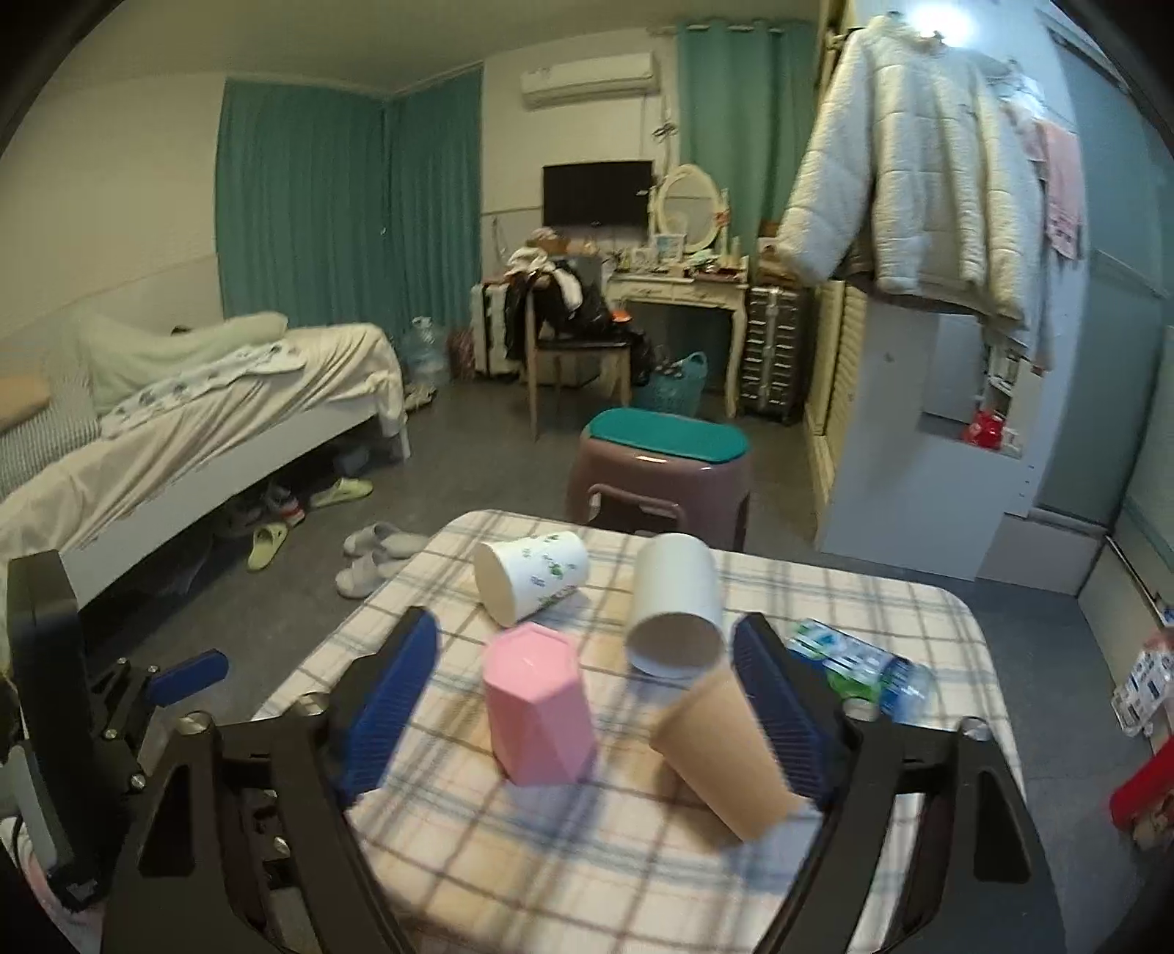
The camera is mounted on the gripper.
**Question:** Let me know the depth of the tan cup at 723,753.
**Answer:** 19.2 cm.

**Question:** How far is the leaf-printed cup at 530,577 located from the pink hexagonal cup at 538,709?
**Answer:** 14.9 cm.

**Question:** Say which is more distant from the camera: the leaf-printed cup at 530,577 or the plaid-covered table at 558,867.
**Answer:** The leaf-printed cup.

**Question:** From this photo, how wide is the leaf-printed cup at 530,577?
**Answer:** 6.2 cm.

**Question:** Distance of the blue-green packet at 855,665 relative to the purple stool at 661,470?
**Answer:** 54.9 cm.

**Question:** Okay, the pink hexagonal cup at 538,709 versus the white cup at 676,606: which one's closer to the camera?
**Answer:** The pink hexagonal cup.

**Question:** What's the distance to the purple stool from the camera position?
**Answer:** 76.0 cm.

